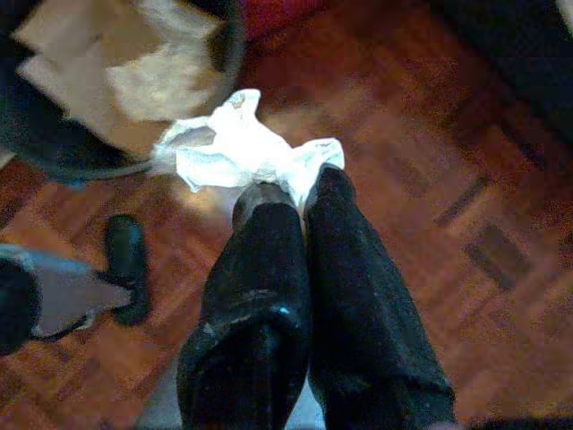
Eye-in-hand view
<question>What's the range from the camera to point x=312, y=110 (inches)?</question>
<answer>~24.7 inches</answer>
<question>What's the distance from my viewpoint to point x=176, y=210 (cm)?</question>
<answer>~62.8 centimeters</answer>
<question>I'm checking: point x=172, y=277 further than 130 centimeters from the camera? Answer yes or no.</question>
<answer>No</answer>
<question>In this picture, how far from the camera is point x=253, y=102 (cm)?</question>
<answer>~10.8 centimeters</answer>
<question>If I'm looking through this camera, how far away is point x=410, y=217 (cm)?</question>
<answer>~65.7 centimeters</answer>
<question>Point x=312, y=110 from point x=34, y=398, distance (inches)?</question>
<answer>~28.6 inches</answer>
